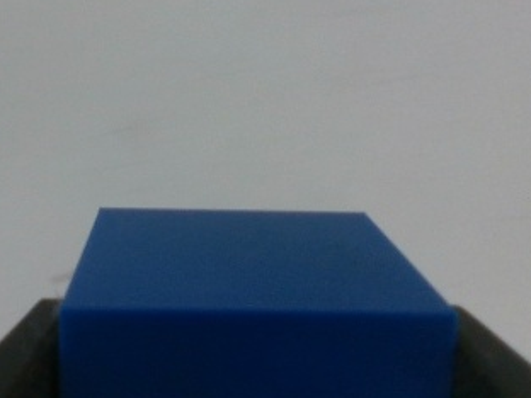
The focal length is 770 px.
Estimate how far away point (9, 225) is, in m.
0.277
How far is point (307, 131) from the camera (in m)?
0.281
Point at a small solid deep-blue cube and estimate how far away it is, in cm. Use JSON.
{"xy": [257, 327], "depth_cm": 9.7}
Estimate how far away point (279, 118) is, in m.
0.281
